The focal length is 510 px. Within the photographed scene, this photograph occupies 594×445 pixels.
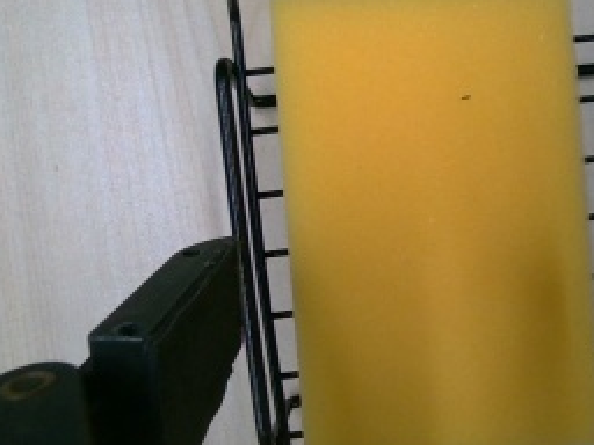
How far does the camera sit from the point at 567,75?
0.107m

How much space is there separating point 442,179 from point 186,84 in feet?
0.366

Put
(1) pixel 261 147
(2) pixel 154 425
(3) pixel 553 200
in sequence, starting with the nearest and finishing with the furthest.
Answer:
(2) pixel 154 425 < (3) pixel 553 200 < (1) pixel 261 147

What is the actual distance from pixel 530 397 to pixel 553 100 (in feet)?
0.222

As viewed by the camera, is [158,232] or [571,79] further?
[158,232]

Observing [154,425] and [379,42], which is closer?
[154,425]

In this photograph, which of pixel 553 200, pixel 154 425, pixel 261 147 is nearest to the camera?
pixel 154 425

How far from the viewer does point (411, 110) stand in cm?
11.0

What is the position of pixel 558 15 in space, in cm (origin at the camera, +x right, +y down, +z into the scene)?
(5.9, -4.7, 10.8)

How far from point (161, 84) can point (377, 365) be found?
128 millimetres

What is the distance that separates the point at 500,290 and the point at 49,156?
159 mm

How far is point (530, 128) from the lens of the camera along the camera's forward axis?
10.7 centimetres

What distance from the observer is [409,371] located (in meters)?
0.109

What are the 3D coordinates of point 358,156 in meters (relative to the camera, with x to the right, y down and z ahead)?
(0.014, -0.015, 0.111)

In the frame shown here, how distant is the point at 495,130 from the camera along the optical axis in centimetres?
10.8

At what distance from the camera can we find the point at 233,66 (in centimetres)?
14.8

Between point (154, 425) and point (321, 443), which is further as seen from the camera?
point (321, 443)

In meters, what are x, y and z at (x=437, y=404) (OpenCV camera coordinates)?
(0.031, 0.041, 0.109)

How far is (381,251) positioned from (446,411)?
3.9 centimetres

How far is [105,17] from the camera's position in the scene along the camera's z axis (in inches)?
7.44

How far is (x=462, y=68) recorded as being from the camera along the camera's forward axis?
10.9 cm

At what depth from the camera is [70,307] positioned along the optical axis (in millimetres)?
188

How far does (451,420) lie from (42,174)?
0.159 meters
